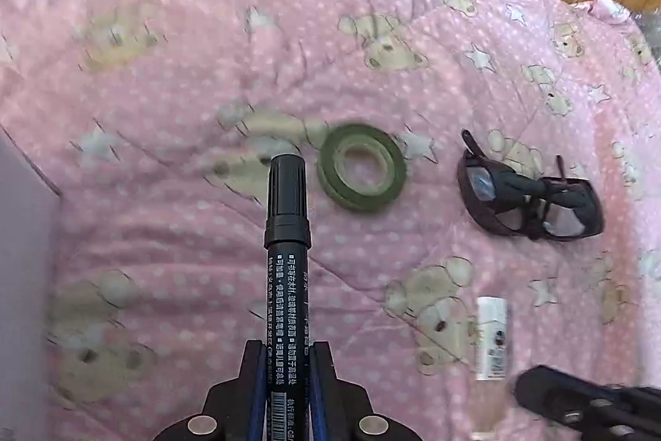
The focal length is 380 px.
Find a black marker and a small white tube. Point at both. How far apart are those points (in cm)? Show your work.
Black marker: pixel (286, 268), depth ≈ 11.2 cm
Small white tube: pixel (493, 339), depth ≈ 19.1 cm
Difference in the image plane ≈ 12.9 cm
Depth difference = 19.1 − 11.2 = 7.9 cm
Total distance = √(difference in the image plane² + depth difference²) = √(12.9² + 7.9²) = 15.1 cm
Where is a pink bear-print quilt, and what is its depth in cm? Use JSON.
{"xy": [176, 83], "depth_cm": 19.1}
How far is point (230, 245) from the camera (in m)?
0.176
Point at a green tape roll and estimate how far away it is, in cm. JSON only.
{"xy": [362, 166], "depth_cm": 19.3}
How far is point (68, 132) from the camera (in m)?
0.173
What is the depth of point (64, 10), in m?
0.187
